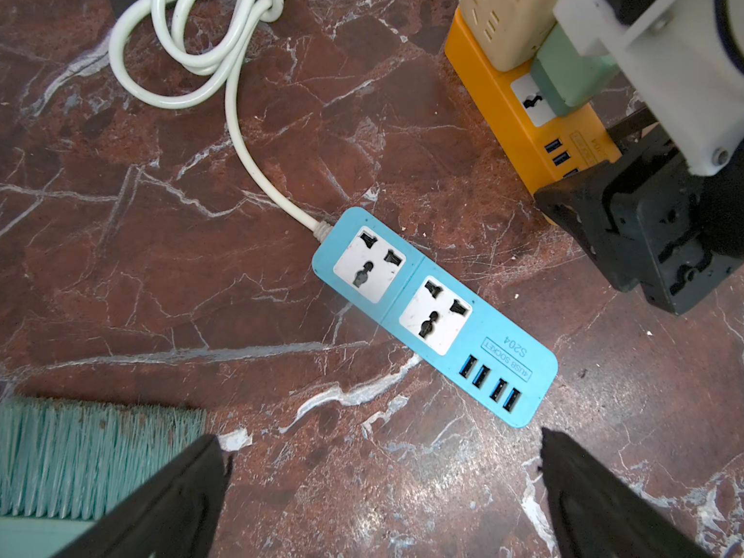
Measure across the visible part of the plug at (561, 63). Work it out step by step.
Physical span ≈ 4.4 cm
Endpoints: (543, 44), (593, 96)
Span in the image = sqrt((593 - 543)^2 + (96 - 44)^2) = 72 px
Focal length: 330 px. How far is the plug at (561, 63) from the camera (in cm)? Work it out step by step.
Distance from the camera = focal length * physical span / span in the image = 330 * 4.4 / 72 = 20.2 cm
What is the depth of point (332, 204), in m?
0.23
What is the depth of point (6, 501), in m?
0.19
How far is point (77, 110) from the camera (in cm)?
23.5
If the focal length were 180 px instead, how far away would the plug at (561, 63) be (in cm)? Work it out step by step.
Distance from the camera = focal length * physical span / span in the image = 180 * 4.4 / 72 = 11.0 cm
